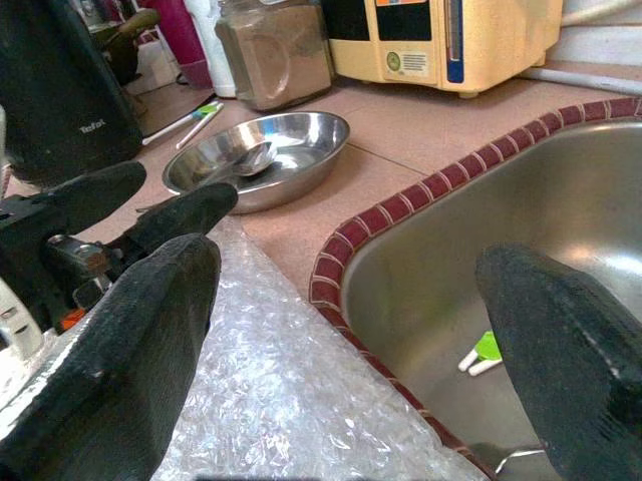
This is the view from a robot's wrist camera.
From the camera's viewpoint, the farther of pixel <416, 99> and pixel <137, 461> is pixel <416, 99>.
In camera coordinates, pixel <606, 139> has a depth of 32.8 centimetres.
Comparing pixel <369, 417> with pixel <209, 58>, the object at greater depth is pixel <209, 58>.
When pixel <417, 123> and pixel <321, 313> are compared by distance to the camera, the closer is pixel <321, 313>.
